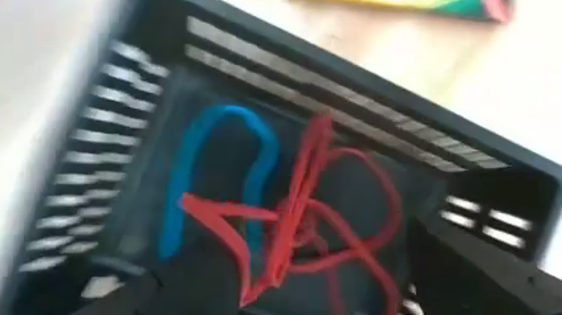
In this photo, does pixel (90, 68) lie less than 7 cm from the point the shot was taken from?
No.
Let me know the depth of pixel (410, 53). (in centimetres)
Around 18.5 cm.
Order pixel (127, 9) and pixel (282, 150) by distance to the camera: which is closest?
Pixel (127, 9).
